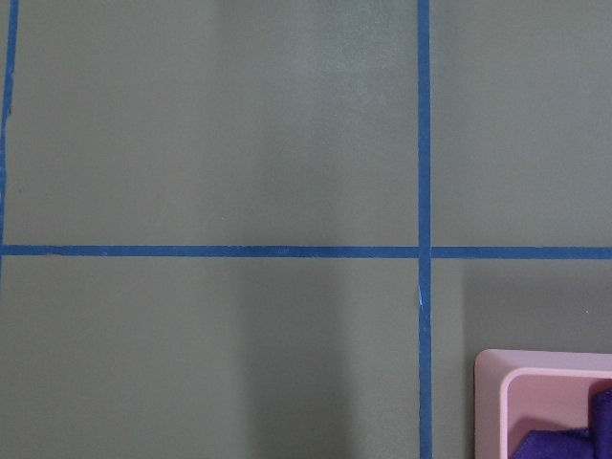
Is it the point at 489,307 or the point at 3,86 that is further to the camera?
the point at 3,86

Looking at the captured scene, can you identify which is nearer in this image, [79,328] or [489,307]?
[489,307]

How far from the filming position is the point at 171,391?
1.296 feet

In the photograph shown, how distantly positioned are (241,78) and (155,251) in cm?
17.7

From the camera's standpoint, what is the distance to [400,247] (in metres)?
0.38

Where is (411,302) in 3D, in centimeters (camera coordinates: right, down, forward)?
(8.8, 6.3, 37.4)

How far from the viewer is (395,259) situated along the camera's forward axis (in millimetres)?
378

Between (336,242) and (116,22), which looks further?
(116,22)

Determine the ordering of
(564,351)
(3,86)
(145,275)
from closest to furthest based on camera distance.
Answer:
(564,351) → (145,275) → (3,86)

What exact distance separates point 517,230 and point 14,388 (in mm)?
477

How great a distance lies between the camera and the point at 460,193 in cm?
37.5

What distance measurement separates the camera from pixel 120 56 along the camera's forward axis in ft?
1.39

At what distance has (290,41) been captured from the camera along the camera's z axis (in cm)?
40.3

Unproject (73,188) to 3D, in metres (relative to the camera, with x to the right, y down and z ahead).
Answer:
(-0.223, -0.037, 0.421)

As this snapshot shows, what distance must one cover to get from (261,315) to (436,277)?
6.07 inches

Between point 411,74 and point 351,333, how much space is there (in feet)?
0.76

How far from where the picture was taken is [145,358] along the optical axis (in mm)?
400

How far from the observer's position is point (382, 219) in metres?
0.38

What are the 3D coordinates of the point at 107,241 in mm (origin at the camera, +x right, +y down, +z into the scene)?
(-186, 12, 413)

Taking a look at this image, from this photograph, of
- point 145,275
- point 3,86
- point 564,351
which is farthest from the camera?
point 3,86

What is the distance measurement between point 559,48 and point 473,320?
0.790 ft

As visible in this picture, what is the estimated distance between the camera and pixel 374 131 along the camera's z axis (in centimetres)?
38.7

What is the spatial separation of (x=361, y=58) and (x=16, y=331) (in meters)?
0.41
